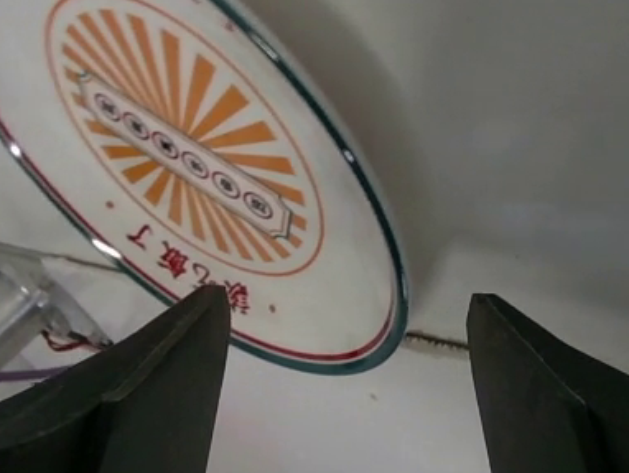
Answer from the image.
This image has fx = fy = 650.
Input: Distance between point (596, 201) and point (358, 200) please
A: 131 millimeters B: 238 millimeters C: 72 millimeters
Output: C: 72 millimeters
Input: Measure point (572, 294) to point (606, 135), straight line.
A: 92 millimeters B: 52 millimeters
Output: B: 52 millimeters
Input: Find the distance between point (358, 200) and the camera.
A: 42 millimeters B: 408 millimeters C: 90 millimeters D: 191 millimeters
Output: D: 191 millimeters
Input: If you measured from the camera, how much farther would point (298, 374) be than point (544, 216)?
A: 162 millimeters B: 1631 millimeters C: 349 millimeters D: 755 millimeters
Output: A: 162 millimeters
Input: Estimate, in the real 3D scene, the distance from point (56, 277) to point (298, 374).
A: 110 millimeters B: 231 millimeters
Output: B: 231 millimeters
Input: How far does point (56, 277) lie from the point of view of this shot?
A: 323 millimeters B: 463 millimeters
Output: B: 463 millimeters
